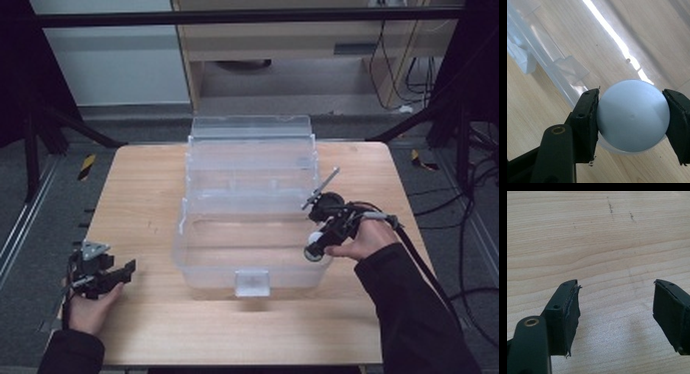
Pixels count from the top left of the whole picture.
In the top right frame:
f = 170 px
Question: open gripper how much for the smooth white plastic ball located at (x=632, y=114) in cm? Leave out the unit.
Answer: 3.7

